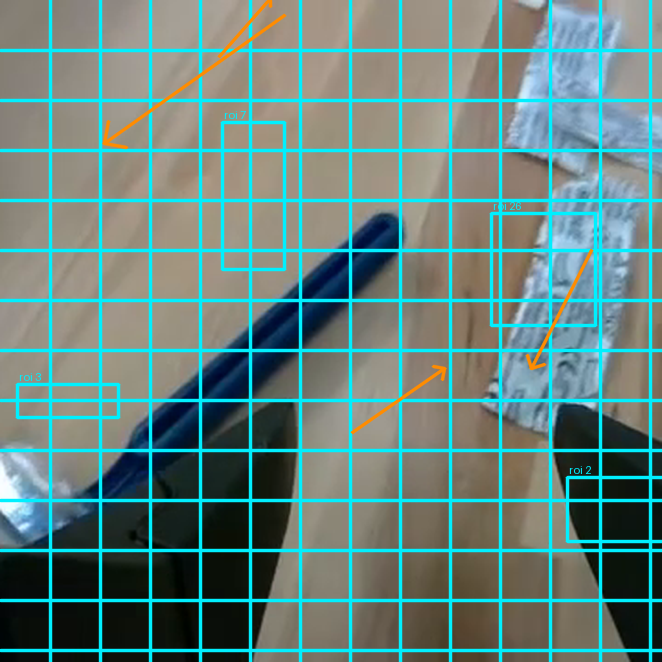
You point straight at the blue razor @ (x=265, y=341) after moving 36 mm to the left and 7 mm up.
